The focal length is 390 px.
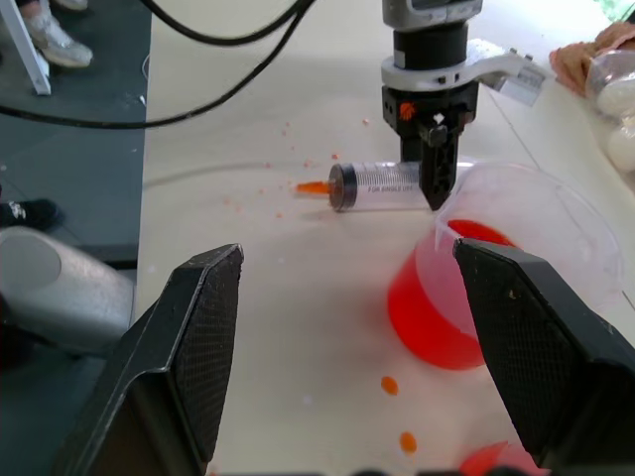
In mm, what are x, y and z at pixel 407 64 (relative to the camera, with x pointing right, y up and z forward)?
(56, 103, 232)

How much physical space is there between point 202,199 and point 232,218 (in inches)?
1.08

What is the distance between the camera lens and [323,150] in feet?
1.13

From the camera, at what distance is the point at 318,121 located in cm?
36.3

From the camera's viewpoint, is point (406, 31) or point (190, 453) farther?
point (406, 31)

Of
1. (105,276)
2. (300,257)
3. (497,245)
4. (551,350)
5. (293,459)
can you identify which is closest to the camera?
(551,350)

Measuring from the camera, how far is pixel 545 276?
73mm

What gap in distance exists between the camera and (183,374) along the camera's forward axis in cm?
6.1

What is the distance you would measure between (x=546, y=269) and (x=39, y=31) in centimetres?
151.5

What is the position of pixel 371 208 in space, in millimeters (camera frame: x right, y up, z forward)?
(45, 23, 304)

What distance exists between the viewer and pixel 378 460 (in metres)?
0.21

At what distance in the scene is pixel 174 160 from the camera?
30.6cm

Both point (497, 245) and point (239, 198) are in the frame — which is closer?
point (497, 245)

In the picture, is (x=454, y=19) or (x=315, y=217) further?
(x=315, y=217)

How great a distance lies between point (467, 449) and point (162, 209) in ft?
0.81

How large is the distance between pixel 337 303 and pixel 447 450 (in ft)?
0.34

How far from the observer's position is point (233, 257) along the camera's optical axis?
9.4cm

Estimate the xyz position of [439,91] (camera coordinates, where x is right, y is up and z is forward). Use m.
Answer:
(0.075, 0.087, 0.233)

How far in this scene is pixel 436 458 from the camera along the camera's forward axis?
21.8 centimetres

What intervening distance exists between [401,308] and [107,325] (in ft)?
1.05

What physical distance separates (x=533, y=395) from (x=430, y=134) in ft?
0.62

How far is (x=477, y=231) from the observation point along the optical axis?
230 millimetres

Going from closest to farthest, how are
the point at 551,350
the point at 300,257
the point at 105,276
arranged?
the point at 551,350 < the point at 300,257 < the point at 105,276
